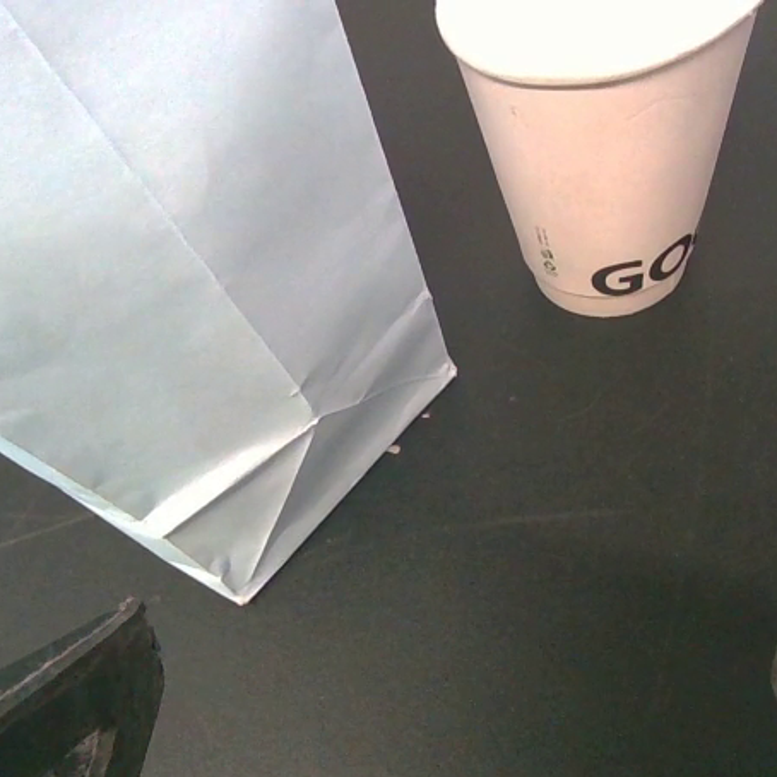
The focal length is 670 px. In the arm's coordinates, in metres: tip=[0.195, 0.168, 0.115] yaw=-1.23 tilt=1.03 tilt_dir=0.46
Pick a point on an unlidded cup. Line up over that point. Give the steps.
Unlidded cup: at (601, 98)
Spot straight below the gripper: (543, 738)
Error right in the picture ≈ 0.034 m
Error up in the picture ≈ 0.132 m
Picture right, in the arm's axes = (cos(yaw), sin(yaw)) = (cos(-1.23), sin(-1.23)) = (0.334, -0.942)
Picture up, in the arm's axes = (-sin(yaw), cos(yaw)) = (0.942, 0.334)
Move = error right × picture right + error up × picture up = 0.034 × (0.334, -0.942) + 0.132 × (0.942, 0.334) = (0.136, 0.012) m
New position = tip + move = (0.195, 0.168) + (0.136, 0.012) = (0.331, 0.180) m
Distance to move = √(0.136² + 0.012²) = 0.137 m
Lined up before the move (within 0.02 m)? 0.137 ≥ 0.02, so no
